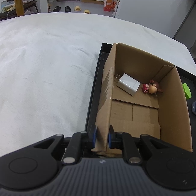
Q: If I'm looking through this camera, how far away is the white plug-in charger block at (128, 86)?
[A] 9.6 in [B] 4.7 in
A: [A]
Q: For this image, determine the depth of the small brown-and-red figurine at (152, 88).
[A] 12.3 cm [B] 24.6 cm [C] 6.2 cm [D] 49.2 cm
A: [B]
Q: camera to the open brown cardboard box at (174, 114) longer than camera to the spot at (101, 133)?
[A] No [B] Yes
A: [B]
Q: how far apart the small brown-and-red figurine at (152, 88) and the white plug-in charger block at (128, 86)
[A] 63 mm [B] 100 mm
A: [A]
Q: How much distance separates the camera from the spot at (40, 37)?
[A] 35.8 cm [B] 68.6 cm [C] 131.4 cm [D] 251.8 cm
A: [A]
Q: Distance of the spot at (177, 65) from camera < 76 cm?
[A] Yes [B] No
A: [A]
